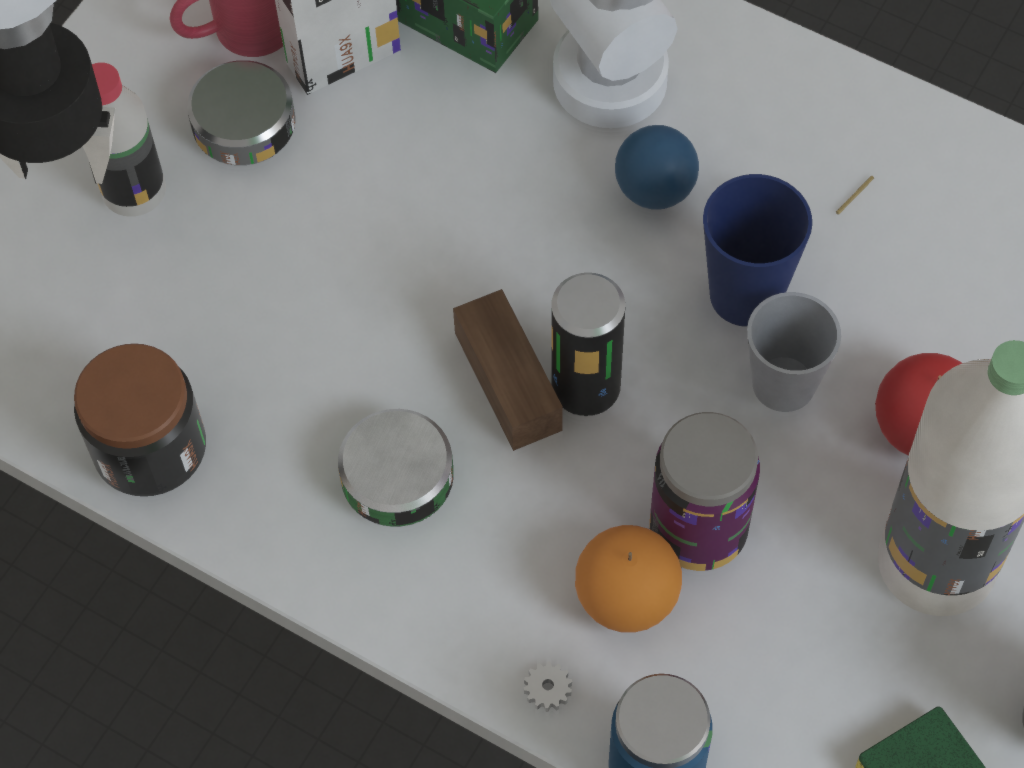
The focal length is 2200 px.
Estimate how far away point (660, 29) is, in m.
1.72
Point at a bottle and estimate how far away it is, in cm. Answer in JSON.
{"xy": [131, 150], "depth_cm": 169.1}
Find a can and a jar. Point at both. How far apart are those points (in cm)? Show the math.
Can: pixel (587, 343), depth ≈ 157.0 cm
Jar: pixel (660, 725), depth ≈ 145.2 cm
Difference in the image plane ≈ 25.8 cm
Depth difference = 157.0 − 145.2 = 11.8 cm
Straight-line distance = √(difference in the image plane² + depth difference²) = √(25.8² + 11.8²) = 28.4 cm
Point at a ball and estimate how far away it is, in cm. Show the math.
Pixel: (656, 167)
Edges: (657, 125), (657, 209)
Apparent span = 209 − 125 = 84 px
Actual span ≈ 6.6 cm
Depth = focal length × actual span / apparent span = 2200 × 6.6 / 84 = 172.9 cm
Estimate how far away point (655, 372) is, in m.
1.70
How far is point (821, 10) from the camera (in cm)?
270.8
